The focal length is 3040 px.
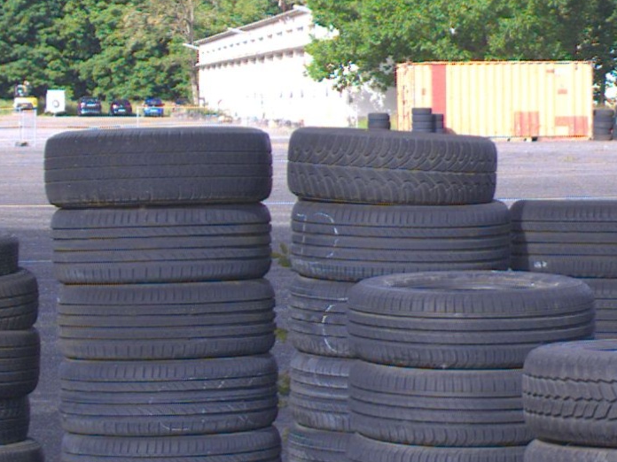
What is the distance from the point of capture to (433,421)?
7.35 meters

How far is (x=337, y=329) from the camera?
8808 millimetres

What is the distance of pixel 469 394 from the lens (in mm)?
7370

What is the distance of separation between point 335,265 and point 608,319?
816mm

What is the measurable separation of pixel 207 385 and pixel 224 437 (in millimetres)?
161

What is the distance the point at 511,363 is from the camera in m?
7.31

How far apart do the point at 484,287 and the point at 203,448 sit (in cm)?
93

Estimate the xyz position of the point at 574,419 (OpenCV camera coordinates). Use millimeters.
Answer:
(584, 413, 6688)

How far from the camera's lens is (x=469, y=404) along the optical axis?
7.31 m

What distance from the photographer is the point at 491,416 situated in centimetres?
728

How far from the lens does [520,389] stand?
24.2 feet

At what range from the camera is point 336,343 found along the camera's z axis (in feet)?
28.9

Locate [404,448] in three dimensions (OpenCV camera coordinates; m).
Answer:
(0.23, 0.52, 7.38)

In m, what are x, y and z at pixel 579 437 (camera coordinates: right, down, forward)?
(0.59, 0.45, 6.64)

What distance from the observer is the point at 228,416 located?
8.75 metres
